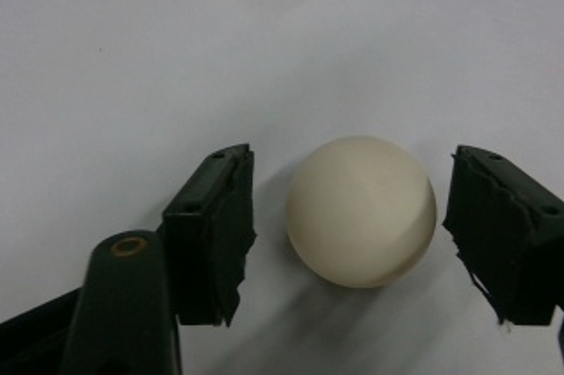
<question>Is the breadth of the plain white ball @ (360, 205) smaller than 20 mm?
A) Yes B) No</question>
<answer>B) No</answer>
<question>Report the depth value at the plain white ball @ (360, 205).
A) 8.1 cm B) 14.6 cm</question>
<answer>A) 8.1 cm</answer>
